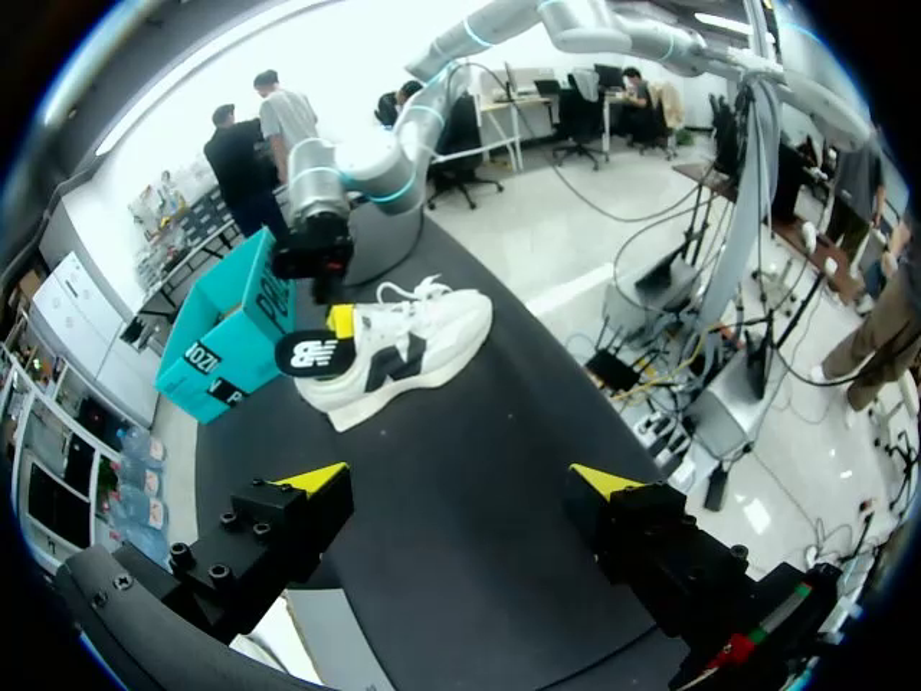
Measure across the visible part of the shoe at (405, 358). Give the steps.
Real size ≈ 14.1 cm
Edges: (360, 306), (430, 388)
Apparent size = √((430 − 360)² + (388 − 306)²) = 108 px
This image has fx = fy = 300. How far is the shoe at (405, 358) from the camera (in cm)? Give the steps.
Depth = focal length × real size / apparent size = 300 × 14.1 / 108 = 39.2 cm
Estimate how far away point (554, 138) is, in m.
3.08
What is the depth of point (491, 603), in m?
0.23
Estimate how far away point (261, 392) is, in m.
0.48
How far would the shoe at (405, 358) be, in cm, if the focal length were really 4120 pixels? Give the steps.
Depth = focal length × real size / apparent size = 4120 × 14.1 / 108 = 537.9 cm
